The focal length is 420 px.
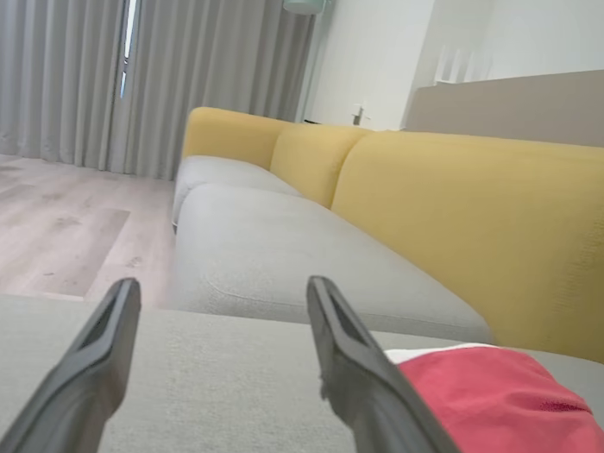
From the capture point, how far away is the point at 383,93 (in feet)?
7.49

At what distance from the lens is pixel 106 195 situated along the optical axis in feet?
8.43

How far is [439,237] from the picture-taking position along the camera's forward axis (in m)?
1.10

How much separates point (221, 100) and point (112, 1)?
45.21 inches

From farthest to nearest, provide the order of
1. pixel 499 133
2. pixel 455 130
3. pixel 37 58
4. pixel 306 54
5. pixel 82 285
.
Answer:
pixel 306 54, pixel 37 58, pixel 455 130, pixel 499 133, pixel 82 285

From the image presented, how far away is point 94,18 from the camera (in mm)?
3214

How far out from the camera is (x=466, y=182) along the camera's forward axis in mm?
1071

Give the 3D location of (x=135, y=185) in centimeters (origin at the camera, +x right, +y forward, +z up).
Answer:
(-124.9, 304.6, 31.3)

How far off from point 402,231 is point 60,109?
10.466 feet

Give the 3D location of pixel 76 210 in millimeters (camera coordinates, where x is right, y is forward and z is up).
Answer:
(-1200, 2099, 95)

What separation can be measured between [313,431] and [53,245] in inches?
62.50

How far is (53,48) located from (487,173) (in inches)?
136.35

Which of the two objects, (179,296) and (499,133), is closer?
(179,296)

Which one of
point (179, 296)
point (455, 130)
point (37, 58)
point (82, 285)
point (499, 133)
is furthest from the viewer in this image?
point (37, 58)

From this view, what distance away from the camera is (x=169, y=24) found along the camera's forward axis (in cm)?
339.0

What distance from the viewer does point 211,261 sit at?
0.78 m

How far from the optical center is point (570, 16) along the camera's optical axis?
1.66 metres

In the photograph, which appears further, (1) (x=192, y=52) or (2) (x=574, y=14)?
(1) (x=192, y=52)

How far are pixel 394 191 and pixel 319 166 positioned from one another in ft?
2.25

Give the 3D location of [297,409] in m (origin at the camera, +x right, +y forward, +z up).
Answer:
(-0.003, 0.332, -0.146)

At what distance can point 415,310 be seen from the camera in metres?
0.78

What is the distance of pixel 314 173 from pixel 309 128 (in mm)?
476
